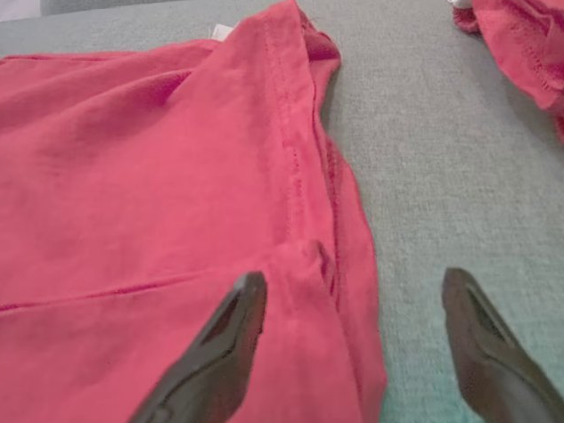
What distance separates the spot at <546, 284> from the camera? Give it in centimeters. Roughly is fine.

13

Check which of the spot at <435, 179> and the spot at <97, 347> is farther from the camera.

spot at <435, 179>

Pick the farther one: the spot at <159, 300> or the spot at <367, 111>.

spot at <367, 111>

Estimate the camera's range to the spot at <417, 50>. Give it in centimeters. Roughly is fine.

23

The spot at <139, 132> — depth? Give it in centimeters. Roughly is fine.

20

